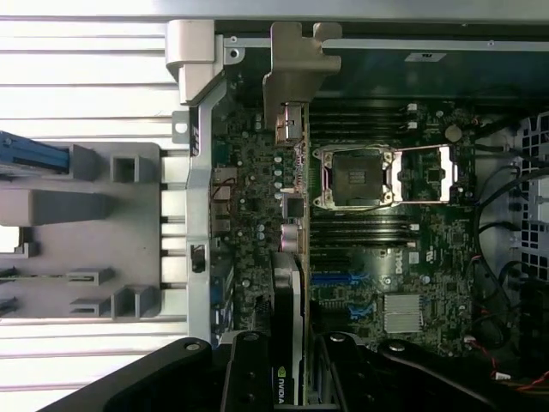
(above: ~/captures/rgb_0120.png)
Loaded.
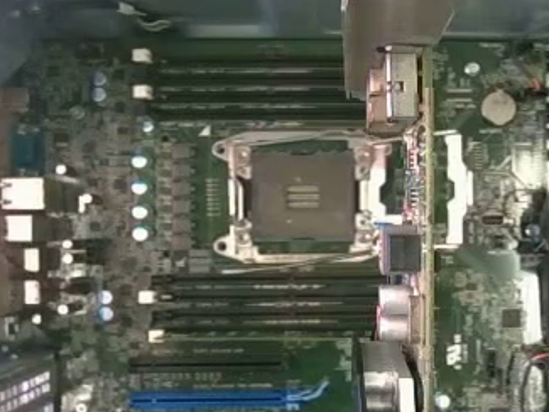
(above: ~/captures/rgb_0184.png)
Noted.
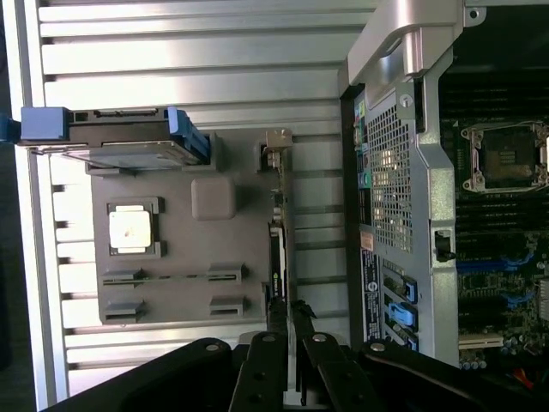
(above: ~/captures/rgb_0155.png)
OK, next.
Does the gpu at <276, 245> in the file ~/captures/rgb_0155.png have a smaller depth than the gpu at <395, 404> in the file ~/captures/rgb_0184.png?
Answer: No.
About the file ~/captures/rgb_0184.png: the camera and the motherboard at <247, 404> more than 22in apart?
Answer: No.
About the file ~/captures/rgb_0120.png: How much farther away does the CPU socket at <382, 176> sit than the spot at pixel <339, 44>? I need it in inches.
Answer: 5.9in.
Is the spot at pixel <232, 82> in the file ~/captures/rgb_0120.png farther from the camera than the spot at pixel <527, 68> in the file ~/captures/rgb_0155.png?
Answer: No.
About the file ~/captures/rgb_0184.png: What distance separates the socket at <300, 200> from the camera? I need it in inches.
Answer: 15.2in.
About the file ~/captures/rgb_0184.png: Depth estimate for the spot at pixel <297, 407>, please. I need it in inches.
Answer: 14.9in.
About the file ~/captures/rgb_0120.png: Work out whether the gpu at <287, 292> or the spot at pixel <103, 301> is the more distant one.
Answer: The spot at pixel <103, 301>.
